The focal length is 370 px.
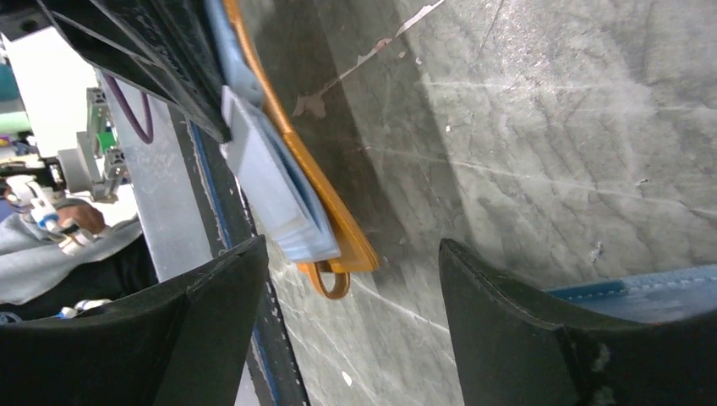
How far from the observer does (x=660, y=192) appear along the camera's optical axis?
95 millimetres

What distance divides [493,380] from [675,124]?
77mm

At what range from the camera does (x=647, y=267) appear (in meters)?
0.101

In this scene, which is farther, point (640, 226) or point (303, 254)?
point (303, 254)

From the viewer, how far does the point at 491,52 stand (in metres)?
0.120

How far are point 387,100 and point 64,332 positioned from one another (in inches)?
5.30

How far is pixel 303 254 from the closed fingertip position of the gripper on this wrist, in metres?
0.020

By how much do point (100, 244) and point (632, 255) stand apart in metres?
1.219

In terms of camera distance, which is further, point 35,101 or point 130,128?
point 35,101

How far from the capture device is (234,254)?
121 mm

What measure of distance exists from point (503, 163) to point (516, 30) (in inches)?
1.64

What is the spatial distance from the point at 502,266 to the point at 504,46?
0.076 m

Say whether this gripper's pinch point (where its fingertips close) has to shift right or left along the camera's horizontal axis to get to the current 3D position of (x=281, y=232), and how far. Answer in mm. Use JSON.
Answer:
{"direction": "left", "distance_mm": 30}

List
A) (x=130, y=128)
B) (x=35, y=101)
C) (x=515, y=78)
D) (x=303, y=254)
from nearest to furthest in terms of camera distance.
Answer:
(x=515, y=78) < (x=303, y=254) < (x=130, y=128) < (x=35, y=101)

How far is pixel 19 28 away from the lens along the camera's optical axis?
0.152m

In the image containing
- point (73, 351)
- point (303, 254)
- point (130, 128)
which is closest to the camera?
point (73, 351)

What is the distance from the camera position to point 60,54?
6.935ft

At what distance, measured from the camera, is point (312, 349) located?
0.898 feet

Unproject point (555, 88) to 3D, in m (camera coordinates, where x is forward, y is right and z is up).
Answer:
(0.108, 0.056, 0.033)

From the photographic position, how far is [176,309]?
0.263 feet

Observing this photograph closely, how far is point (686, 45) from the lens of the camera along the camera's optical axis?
85 millimetres

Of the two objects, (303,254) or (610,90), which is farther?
(303,254)

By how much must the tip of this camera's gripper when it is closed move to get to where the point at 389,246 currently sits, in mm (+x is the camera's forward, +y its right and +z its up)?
(31, 18, -4)

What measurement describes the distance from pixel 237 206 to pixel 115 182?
704 mm

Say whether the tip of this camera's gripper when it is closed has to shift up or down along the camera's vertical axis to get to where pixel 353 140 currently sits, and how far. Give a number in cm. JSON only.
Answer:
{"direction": "up", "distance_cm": 4.9}

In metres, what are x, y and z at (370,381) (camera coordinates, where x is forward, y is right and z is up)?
(0.222, 0.003, -0.109)

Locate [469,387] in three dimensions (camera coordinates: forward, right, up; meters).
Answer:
(0.107, 0.031, -0.055)
